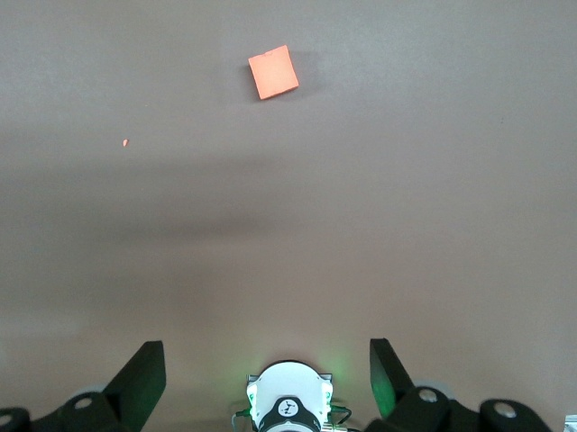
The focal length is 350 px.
### Could you estimate how far the orange block is from the camera? Round it. Reply in plain English.
The depth at the orange block is 53 cm.

### Distance, the orange block @ (273, 72) to the tiny orange crumb @ (125, 141)? Round it. Reply in plain English.
The distance from the orange block to the tiny orange crumb is 29 cm.

### How wide must the gripper open to fit around the orange block? Round it. Reply in plain English.
The orange block measures 6 cm across.

### Give me the depth of the tiny orange crumb. Round it. Reply in plain English.
Measured from the camera, the tiny orange crumb is 61 cm away.

